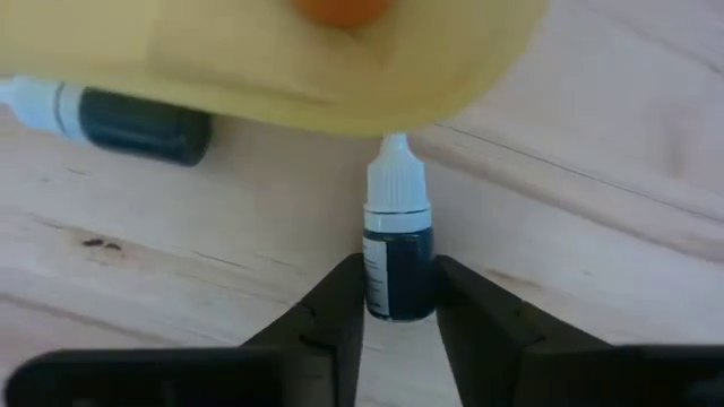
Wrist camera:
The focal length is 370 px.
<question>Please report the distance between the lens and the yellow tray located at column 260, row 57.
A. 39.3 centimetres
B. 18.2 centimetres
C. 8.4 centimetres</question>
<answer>C</answer>
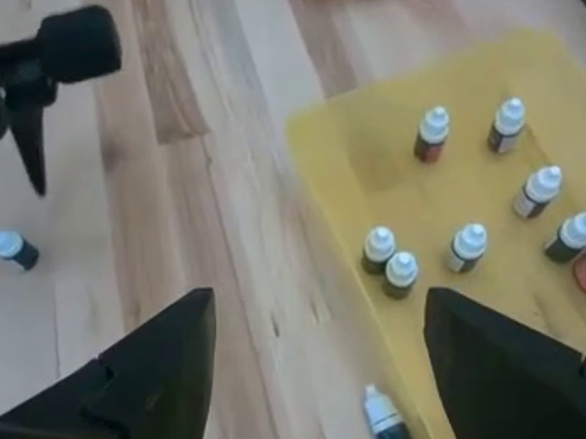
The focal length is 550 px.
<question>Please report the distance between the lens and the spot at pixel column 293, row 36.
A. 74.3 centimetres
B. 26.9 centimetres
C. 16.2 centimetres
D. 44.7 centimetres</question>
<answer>D</answer>
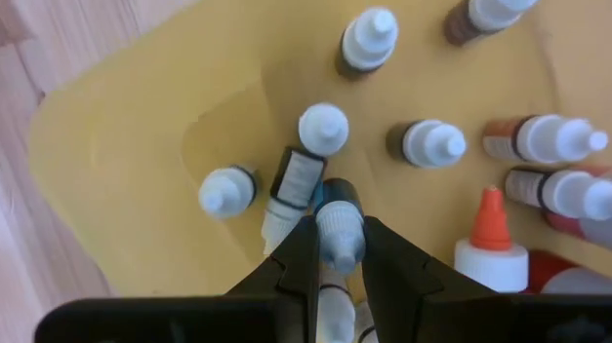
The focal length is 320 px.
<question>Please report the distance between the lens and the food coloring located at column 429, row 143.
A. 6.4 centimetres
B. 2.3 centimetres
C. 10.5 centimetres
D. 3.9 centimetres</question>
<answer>C</answer>
